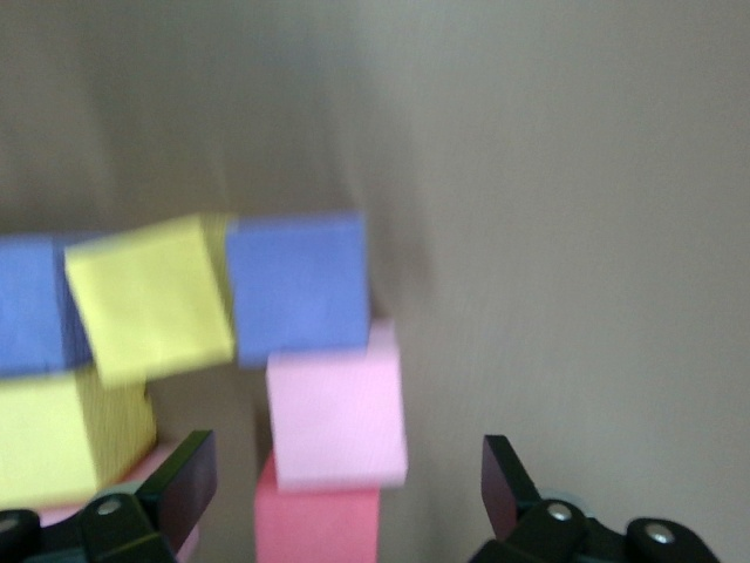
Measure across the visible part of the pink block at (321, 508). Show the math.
Physical size ≈ 5.7 cm
Edge pixels: (254, 508), (377, 508)
Size in pixels = 377 − 254 = 123 px
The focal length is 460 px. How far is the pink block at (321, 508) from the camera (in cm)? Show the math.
Depth = focal length × physical size ÷ size in pixels = 460 × 5.7 ÷ 123 = 21.3 cm
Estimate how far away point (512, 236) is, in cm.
25.1
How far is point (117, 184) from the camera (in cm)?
24.9
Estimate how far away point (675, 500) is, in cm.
27.4
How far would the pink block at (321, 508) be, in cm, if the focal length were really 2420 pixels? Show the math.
Depth = focal length × physical size ÷ size in pixels = 2420 × 5.7 ÷ 123 = 112.1 cm
